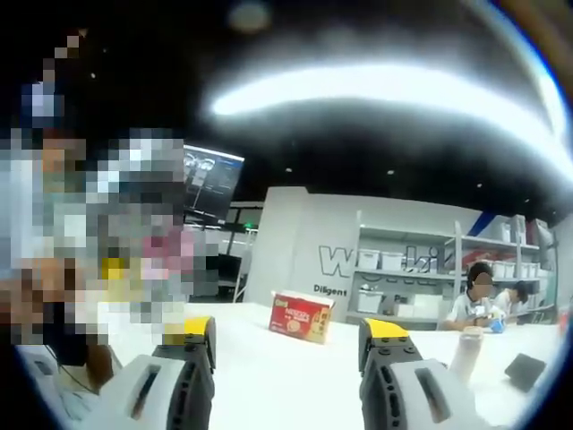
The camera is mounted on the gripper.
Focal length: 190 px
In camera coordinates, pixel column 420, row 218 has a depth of 101.9in.
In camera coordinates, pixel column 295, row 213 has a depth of 126.7in.
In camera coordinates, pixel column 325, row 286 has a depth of 112.1in.
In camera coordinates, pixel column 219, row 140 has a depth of 97.1in.
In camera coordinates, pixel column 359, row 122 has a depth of 69.9in.
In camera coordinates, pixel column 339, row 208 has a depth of 123.9in.
